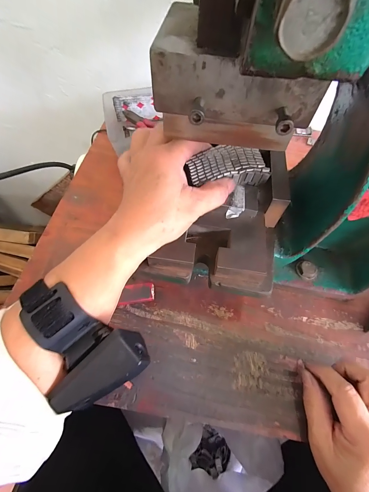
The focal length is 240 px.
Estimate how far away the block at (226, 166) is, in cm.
22.6
